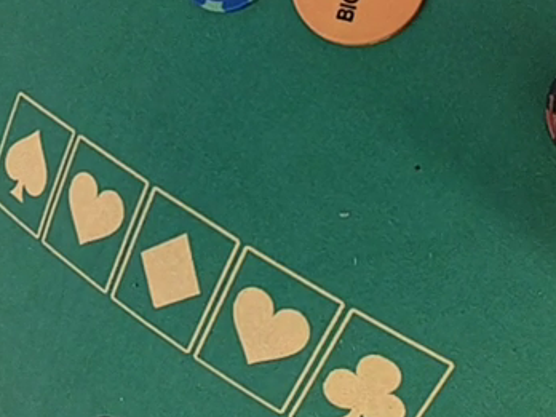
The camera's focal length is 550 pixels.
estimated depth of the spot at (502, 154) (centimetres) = 17
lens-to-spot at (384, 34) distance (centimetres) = 17
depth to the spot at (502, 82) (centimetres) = 17
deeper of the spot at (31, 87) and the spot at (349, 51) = spot at (31, 87)
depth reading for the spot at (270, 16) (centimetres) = 19
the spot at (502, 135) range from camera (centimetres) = 17
